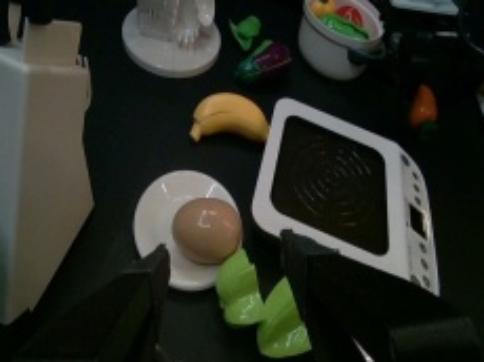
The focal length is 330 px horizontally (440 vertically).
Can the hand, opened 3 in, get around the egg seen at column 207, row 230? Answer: Yes.
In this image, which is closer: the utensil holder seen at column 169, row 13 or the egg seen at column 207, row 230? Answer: The egg.
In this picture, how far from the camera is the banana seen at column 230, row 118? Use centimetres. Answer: 33.0 cm.
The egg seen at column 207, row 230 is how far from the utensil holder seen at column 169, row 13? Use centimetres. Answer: 22.3 cm.
